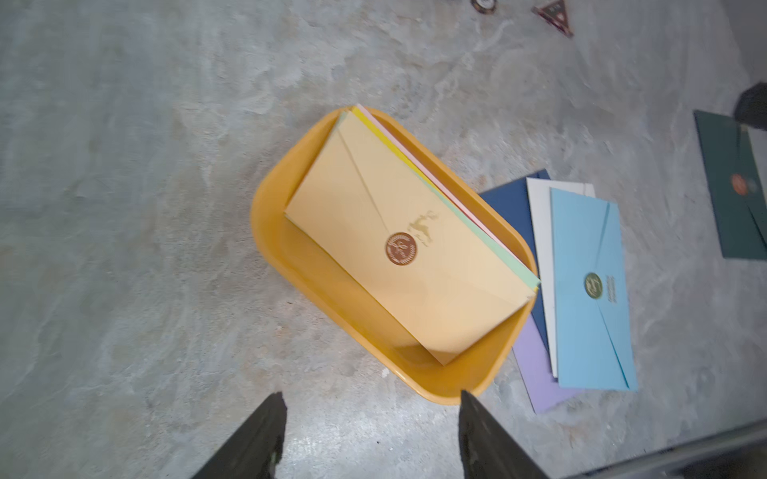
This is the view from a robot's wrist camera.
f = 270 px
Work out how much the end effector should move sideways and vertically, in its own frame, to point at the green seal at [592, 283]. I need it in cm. The in-plane displacement from the gripper axis to the green seal at [592, 283] amounts to 27.3 cm to the right and 9.8 cm down.
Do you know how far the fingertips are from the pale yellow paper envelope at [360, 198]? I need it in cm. The straight-line distance between the gripper tips and the pale yellow paper envelope is 17.6 cm.
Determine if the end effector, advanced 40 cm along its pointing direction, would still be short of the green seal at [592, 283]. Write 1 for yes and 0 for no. 0
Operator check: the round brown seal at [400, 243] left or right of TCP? In the photo, the round brown seal at [400, 243] is found to the right of the gripper.
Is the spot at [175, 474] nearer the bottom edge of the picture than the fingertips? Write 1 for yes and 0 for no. 1.
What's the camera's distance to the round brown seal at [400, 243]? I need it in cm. The camera is separated from the round brown seal at [400, 243] by 24.8 cm.
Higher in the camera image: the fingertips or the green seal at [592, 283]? In the camera image, the green seal at [592, 283] appears higher than the fingertips.
